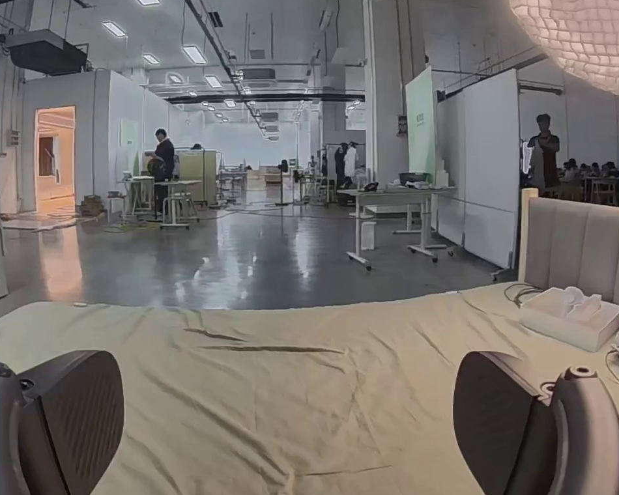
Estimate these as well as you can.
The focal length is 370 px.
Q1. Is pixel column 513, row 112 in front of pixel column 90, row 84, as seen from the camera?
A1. yes

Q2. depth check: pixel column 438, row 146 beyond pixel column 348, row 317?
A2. yes

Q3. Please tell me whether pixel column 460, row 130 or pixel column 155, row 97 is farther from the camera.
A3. pixel column 155, row 97

